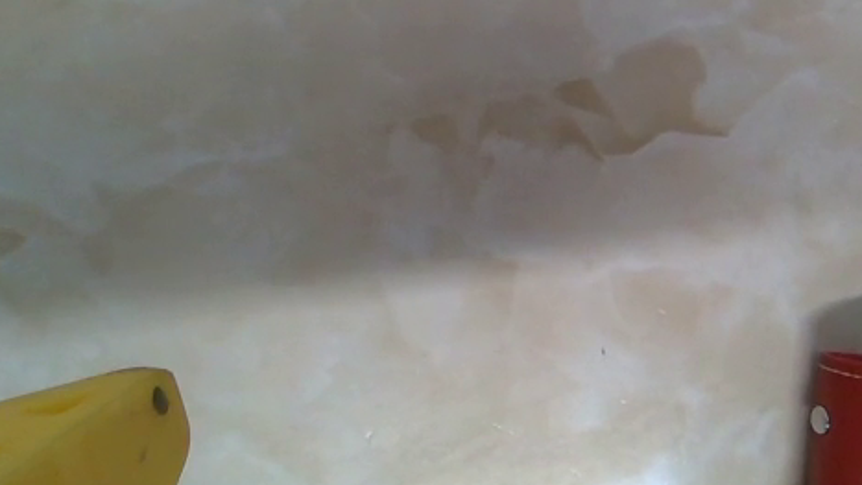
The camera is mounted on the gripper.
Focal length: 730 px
fingertips—the card holder located at (x=859, y=473) distance in mm?
117
